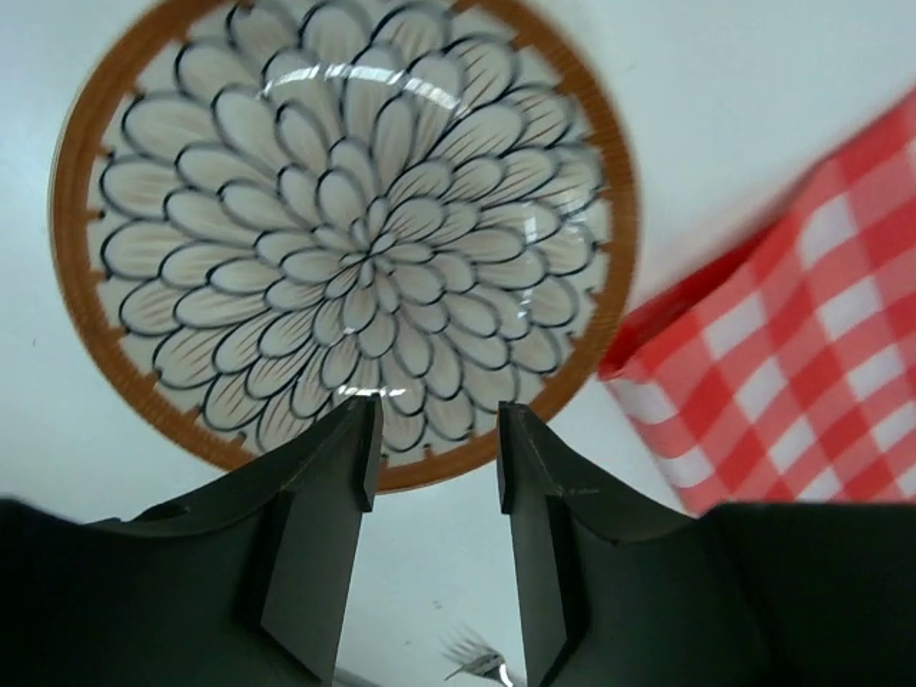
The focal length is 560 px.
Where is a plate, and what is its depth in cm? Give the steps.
Position in the image: (325, 201)
Opposite edges: (53, 245), (634, 245)
Span in the image = 634 - 53 = 581 px
True span ≈ 20.0 cm
Depth = focal length × true span / span in the image = 560 × 20.0 / 581 = 19.3 cm
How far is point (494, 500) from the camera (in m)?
0.322
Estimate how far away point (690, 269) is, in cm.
27.2
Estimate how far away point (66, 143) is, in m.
0.162
